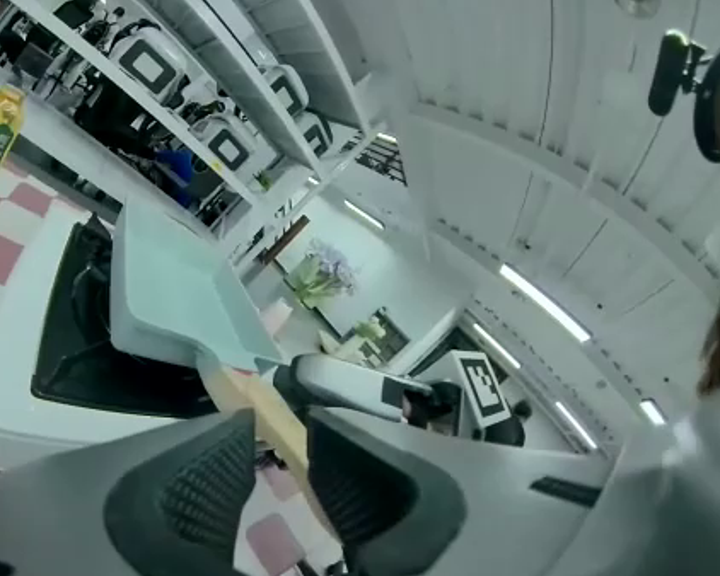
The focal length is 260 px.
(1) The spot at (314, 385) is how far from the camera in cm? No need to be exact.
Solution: 14
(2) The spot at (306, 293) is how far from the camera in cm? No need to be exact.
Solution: 54
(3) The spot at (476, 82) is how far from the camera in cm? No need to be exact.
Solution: 174
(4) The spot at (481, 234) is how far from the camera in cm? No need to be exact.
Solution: 350
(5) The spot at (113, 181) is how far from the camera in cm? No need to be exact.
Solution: 75
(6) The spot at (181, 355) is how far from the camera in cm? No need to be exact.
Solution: 14
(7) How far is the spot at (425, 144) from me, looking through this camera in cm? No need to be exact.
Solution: 281
